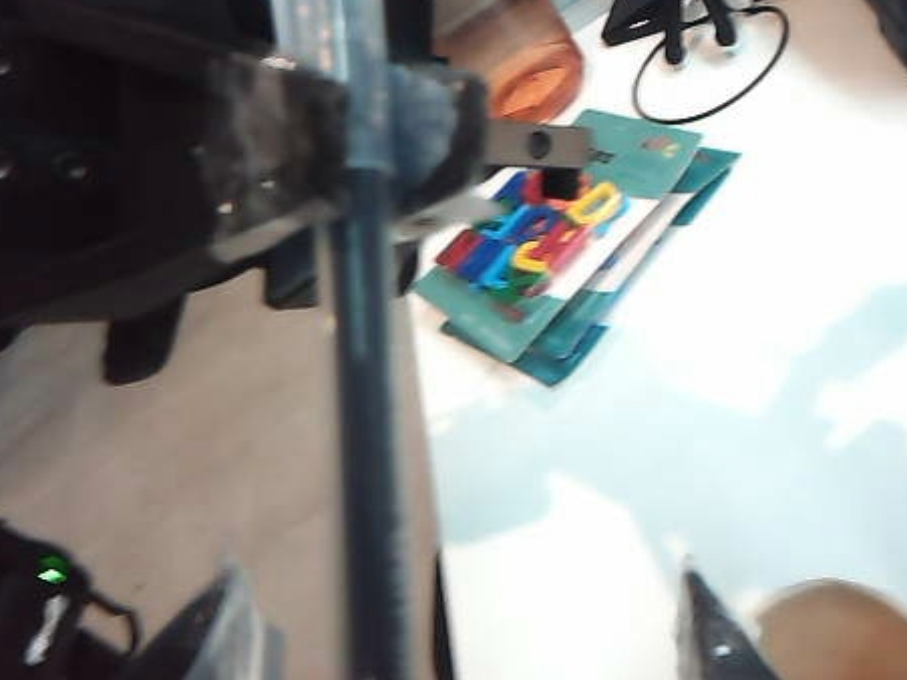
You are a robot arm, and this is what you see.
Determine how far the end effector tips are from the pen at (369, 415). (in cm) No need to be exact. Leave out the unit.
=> 2
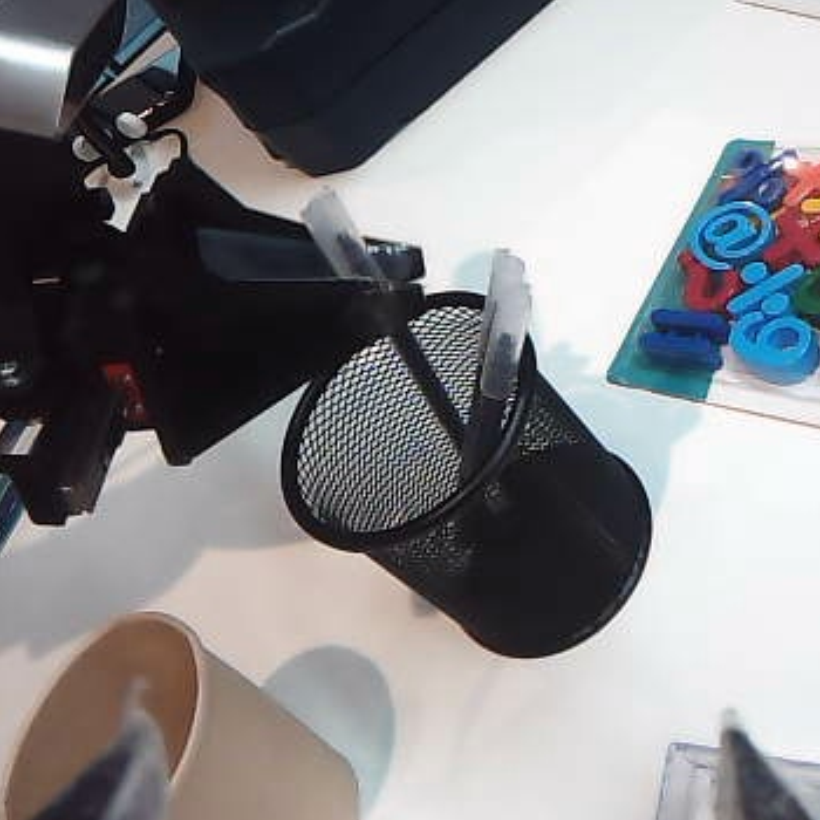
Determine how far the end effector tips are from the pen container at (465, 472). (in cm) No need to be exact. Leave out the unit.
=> 23
